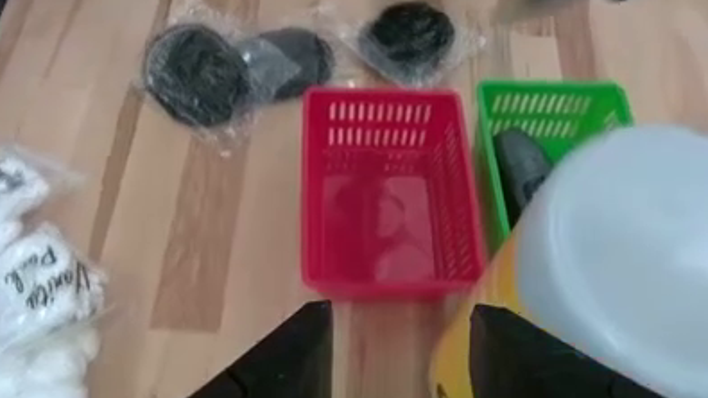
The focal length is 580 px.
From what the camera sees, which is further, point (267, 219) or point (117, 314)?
point (267, 219)

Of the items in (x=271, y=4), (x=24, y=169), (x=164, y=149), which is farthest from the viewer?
(x=271, y=4)

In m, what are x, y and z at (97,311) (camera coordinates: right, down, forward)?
(-0.165, 0.072, 0.368)

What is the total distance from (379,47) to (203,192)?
0.667 ft

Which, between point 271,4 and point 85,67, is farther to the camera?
point 271,4

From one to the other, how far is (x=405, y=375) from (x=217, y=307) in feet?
0.440

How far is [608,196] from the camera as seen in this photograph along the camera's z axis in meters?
0.202

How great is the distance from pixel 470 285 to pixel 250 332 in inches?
5.84

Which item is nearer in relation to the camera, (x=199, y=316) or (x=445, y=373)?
(x=445, y=373)

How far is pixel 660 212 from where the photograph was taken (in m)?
0.201

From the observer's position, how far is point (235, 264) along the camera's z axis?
407mm

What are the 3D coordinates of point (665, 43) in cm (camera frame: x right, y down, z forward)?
(29.3, -14.5, 55.3)

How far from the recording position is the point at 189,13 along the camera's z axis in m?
0.521

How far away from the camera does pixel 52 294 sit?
1.131 ft

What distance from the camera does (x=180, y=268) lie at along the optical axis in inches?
15.84

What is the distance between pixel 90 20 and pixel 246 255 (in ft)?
0.878

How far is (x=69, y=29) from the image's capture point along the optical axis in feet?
1.646

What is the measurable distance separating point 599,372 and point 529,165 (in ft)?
1.194

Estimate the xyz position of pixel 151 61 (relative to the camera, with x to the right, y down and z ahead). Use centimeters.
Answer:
(-16.7, -11.2, 47.9)

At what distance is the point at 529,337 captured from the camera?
8.7 centimetres

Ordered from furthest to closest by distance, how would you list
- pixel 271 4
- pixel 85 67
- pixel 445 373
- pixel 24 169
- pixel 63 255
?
pixel 271 4, pixel 85 67, pixel 24 169, pixel 63 255, pixel 445 373

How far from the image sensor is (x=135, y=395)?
1.173 ft

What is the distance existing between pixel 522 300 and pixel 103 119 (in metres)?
0.374
